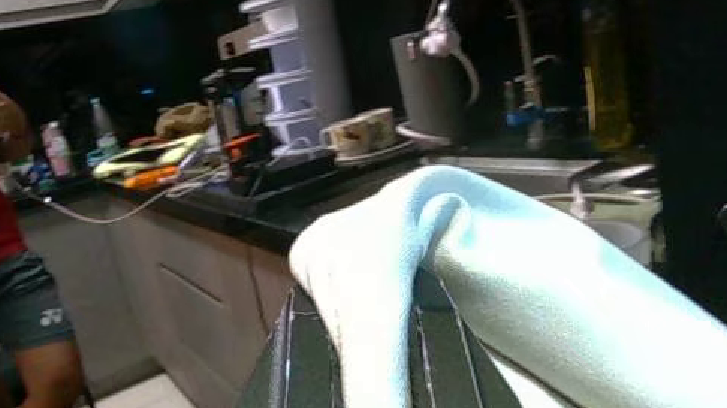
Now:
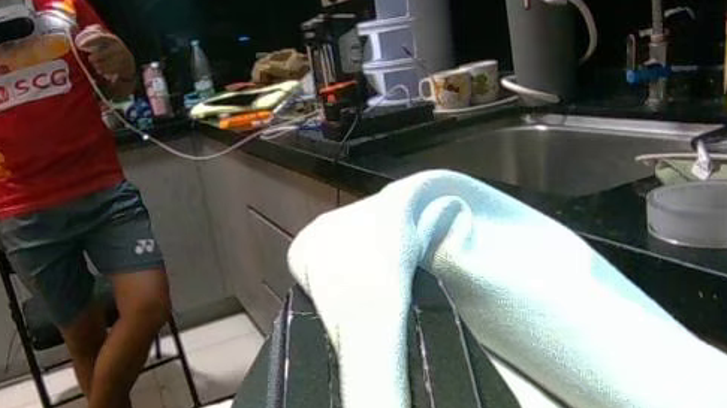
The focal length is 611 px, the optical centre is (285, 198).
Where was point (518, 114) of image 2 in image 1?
[415, 158]
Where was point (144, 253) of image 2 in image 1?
[51, 324]
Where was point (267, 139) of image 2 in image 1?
[174, 198]
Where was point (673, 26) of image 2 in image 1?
[543, 72]
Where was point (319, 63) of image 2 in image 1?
[222, 117]
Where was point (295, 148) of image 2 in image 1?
[203, 206]
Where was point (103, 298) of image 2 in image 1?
[9, 376]
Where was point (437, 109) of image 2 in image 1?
[339, 158]
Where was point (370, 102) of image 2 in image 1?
[275, 153]
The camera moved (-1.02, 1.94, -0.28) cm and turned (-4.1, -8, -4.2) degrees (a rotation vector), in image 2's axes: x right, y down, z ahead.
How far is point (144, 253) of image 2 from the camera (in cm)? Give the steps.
In image 1: (51, 324)
Lens distortion: small
Corrected for the turn = (51, 324) rotated by (4.1, 8, 4.2) degrees = (140, 261)
Disparity in y = 261 - 253 = 8 px, too small to triangulate
Estimated depth ~ 130.1 cm
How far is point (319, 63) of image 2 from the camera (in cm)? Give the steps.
In image 1: (222, 117)
Lens distortion: small
Corrected for the turn = (222, 117) rotated by (4.1, 8, 4.2) degrees = (315, 71)
Disparity in y = 71 - 63 = 8 px, too small to triangulate
Estimated depth ~ 152.8 cm
